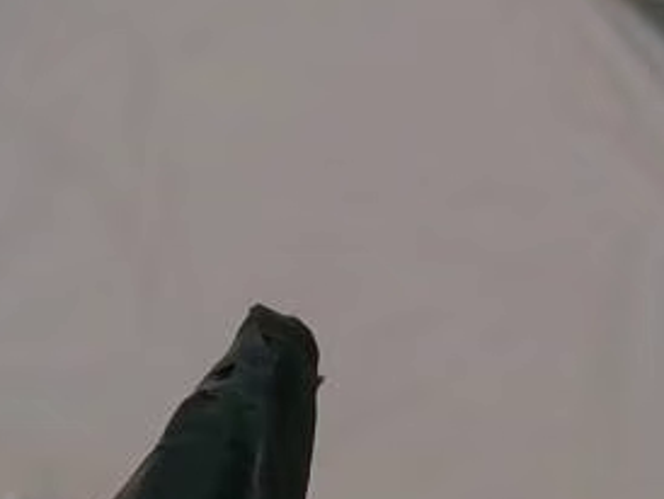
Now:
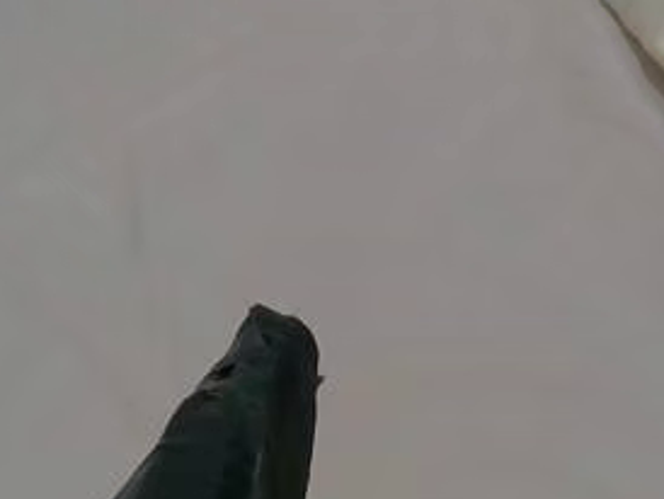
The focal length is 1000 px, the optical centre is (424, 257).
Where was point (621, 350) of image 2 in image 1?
[524, 160]
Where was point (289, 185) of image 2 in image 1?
[261, 58]
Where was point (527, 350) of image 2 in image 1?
[445, 165]
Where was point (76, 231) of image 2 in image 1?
[86, 104]
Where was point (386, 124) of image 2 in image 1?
[345, 7]
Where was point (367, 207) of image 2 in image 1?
[324, 70]
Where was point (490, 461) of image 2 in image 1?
[407, 246]
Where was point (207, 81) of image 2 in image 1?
out of view
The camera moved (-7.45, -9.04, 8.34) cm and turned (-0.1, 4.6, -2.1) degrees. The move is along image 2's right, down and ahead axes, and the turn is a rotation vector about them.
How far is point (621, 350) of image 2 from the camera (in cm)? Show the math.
Same point in image 1: (524, 160)
Lens distortion: small
With the camera's turn undone = (524, 160) rotated by (0.1, -4.6, 2.1) degrees = (447, 161)
Shift in y = 161 − 350 = -189 px
Pixels from centre = 161 − 257 = -96 px
Depth = (focal length × move down − pixels from centre × move ahead) / shift = (1000 × (-9.04) − (-96) × 8.34) / (-189) = (-9040 − (-800.64)) / (-189) = -8239.36 / (-189) = 43.6 cm
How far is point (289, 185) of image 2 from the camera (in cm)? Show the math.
Same point in image 1: (261, 58)
Lens distortion: small
With the camera's turn undone = (261, 58) rotated by (0.1, -4.6, 2.1) degrees = (185, 46)
Shift in y = 46 − 185 = -139 px
Pixels from centre = 46 − 257 = -211 px
Depth = (focal length × move down − pixels from centre × move ahead) / shift = (1000 × (-9.04) − (-211) × 8.34) / (-139) = (-9040 − (-1759.74)) / (-139) = -7280.26 / (-139) = 52.4 cm
